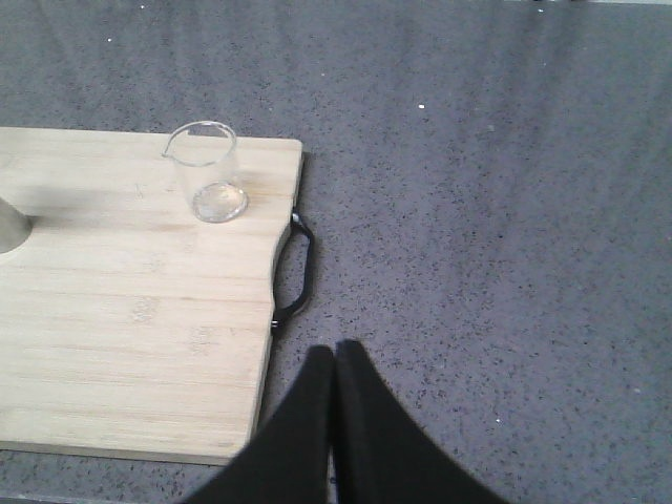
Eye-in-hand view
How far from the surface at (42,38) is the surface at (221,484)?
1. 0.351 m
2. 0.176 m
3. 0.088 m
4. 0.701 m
4
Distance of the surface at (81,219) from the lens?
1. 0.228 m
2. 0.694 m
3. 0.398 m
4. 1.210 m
3
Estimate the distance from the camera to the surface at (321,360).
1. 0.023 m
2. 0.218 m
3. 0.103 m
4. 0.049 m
3
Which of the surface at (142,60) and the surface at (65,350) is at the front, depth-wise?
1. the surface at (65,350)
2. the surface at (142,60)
1
